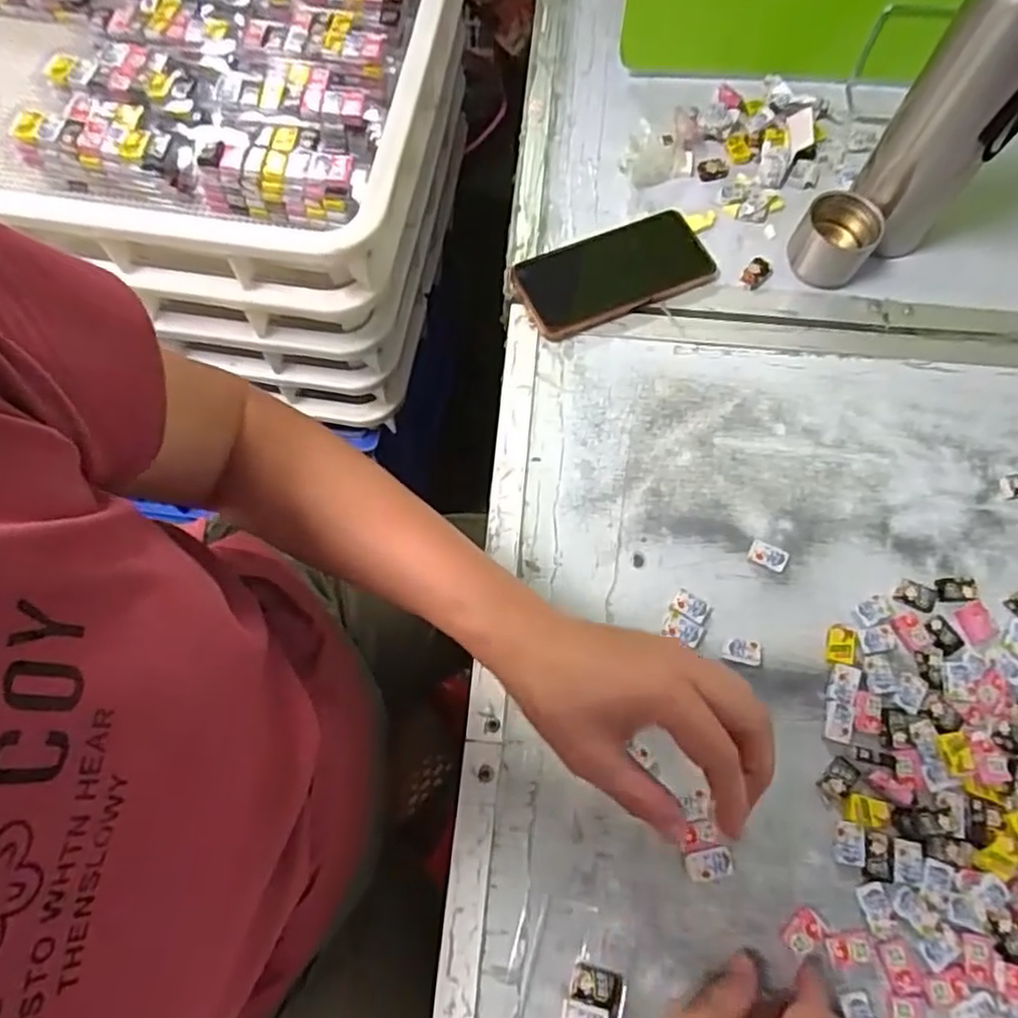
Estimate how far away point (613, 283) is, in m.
0.589
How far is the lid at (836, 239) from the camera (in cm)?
59.1
